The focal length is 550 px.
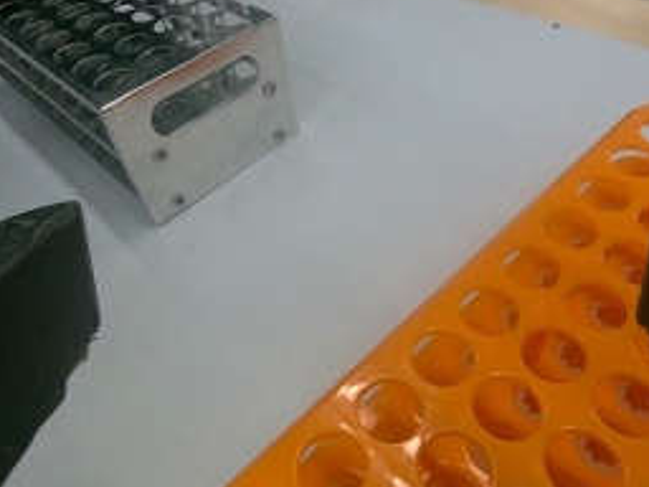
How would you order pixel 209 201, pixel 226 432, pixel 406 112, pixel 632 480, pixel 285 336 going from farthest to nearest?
1. pixel 406 112
2. pixel 209 201
3. pixel 285 336
4. pixel 226 432
5. pixel 632 480

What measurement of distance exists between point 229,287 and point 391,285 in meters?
0.074

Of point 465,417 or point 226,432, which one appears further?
point 226,432

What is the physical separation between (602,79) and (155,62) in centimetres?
25.3

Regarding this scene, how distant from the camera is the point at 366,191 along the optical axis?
286mm

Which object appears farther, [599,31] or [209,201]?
[599,31]

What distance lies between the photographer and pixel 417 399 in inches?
6.19

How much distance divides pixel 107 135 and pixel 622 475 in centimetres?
23.3

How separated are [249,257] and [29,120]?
221 mm

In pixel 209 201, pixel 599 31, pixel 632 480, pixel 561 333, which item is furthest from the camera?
pixel 599 31

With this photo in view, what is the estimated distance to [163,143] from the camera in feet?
0.870

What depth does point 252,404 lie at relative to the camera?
216 mm

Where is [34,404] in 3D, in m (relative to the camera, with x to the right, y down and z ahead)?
(-0.038, 0.021, 0.072)

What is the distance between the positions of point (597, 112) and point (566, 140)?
31 mm

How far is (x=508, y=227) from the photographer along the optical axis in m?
0.193

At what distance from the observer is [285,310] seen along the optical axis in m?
0.243

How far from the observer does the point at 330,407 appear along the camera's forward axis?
158mm

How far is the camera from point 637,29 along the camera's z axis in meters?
0.388

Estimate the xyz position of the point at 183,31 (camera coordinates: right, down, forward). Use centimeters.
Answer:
(-7.1, -10.7, 27.4)

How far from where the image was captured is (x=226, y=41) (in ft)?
0.866

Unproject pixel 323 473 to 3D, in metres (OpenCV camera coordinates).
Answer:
(0.000, 0.061, 0.149)

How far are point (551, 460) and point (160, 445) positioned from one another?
13.9 cm

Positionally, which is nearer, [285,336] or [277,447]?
[277,447]
